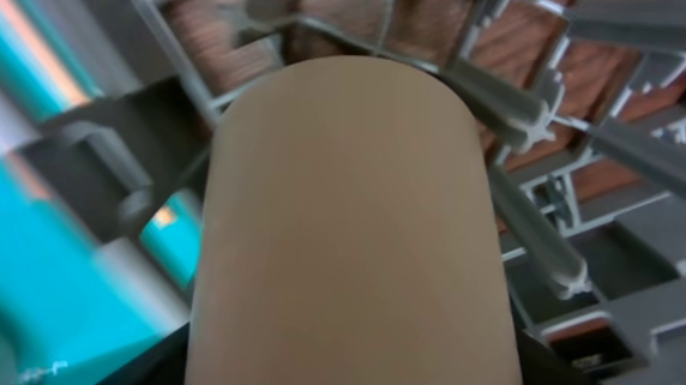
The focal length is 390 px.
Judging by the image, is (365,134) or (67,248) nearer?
(365,134)

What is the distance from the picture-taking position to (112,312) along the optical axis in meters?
0.238

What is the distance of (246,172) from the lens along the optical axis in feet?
0.257

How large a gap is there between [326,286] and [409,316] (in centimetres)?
1.4

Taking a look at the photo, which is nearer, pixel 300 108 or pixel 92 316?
pixel 300 108

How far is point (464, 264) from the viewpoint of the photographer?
7.1 centimetres

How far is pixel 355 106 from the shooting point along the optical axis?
78 millimetres

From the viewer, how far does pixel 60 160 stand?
0.311ft

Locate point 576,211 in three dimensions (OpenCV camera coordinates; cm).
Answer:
(11.6, 1.0, 19.0)

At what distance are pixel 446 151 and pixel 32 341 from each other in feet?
0.968

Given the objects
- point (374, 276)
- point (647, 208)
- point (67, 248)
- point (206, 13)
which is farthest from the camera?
point (67, 248)

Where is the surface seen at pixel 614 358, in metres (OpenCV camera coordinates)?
(0.104, 0.063, 0.145)

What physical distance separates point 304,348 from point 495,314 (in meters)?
0.036

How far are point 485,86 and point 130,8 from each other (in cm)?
12.5

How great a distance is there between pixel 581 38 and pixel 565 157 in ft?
0.184

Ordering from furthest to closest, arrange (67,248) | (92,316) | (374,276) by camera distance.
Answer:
(92,316) > (67,248) > (374,276)

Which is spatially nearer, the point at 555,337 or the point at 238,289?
the point at 238,289

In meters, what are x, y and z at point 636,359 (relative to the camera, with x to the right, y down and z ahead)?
(0.109, 0.062, 0.140)

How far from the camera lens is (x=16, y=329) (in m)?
0.243

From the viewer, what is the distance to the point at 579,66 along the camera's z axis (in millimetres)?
174

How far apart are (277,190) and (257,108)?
0.86 inches

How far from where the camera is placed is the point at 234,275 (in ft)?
0.231

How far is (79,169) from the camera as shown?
0.099 m
